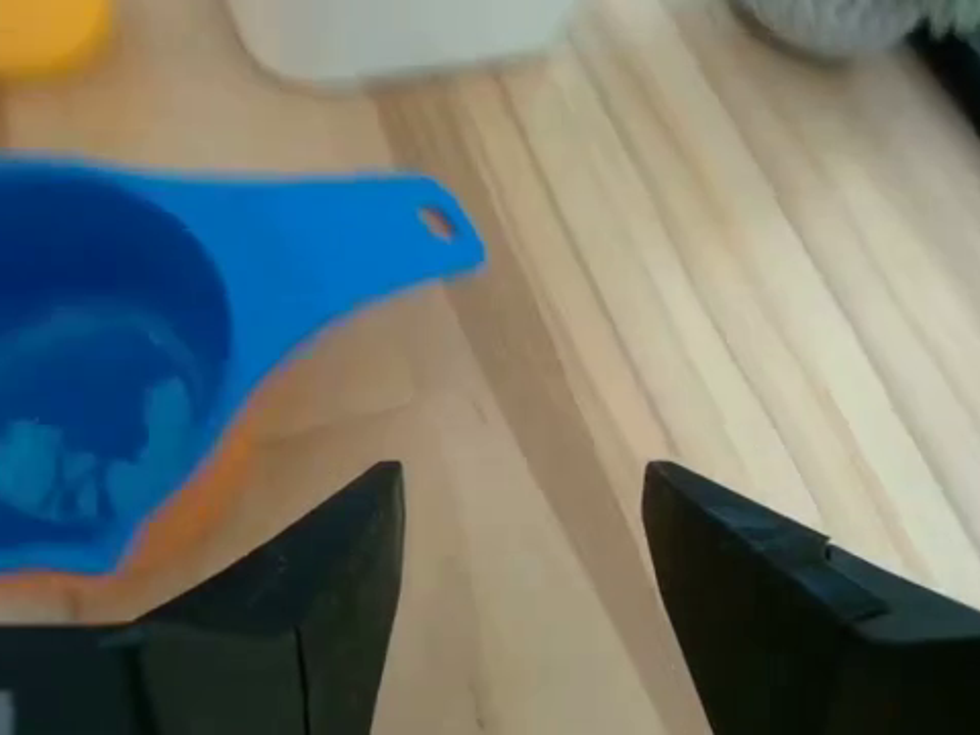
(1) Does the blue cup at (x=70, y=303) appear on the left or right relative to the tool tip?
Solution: left
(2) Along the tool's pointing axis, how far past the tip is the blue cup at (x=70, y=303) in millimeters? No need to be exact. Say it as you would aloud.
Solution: sixty-five millimetres
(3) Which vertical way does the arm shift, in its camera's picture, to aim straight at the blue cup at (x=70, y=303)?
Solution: up
